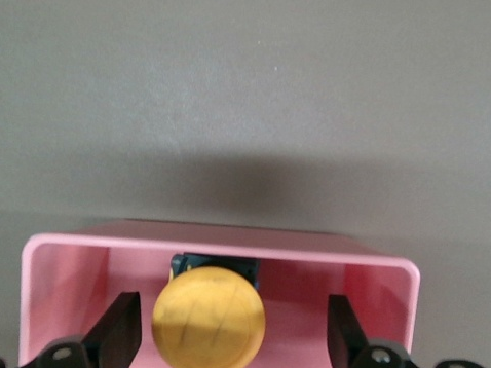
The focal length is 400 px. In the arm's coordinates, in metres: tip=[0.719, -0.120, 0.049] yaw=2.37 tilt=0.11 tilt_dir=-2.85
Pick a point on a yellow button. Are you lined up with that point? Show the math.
Yellow button: pixel (210, 316)
Going straight down, the gripper lands at: (237, 310)
Offset right in the image: about -0.008 m
Offset up in the image: about 0.010 m
Image right, in the arm's axes = (cos(yaw), sin(yaw)) = (cos(2.37), sin(2.37)) = (-0.717, 0.697)
Image up, in the arm's axes = (-sin(yaw), cos(yaw)) = (-0.697, -0.717)
Move = offset right * image right + offset up * image up = -0.008 * (-0.717, 0.697) + 0.010 * (-0.697, -0.717) = (-0.001, -0.013) m
New position = tip + move = (0.719, -0.120) + (-0.001, -0.013) = (0.718, -0.133) m
Length of the move = sqrt((-0.001)^2 + (-0.013)^2) = 0.013 m
Lined up (within 0.02 m)? 0.013 < 0.02, so yes
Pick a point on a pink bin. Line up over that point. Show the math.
Pink bin: pixel (74, 272)
Going straight down, the gripper lands at: (237, 310)
Offset right in the image: about -0.071 m
Offset up in the image: about 0.014 m
Image right, in the arm's axes = (cos(yaw), sin(yaw)) = (cos(2.37), sin(2.37)) = (-0.717, 0.697)
Image up, in the arm's axes = (-sin(yaw), cos(yaw)) = (-0.697, -0.717)
Move = offset right * image right + offset up * image up = -0.071 * (-0.717, 0.697) + 0.014 * (-0.697, -0.717) = (0.041, -0.060) m
New position = tip + move = (0.719, -0.120) + (0.041, -0.060) = (0.760, -0.180) m
Length of the move = sqrt(0.041^2 + (-0.060)^2) = 0.073 m
Lined up before moving (within 0.02 m)? 0.073 >= 0.02, so no
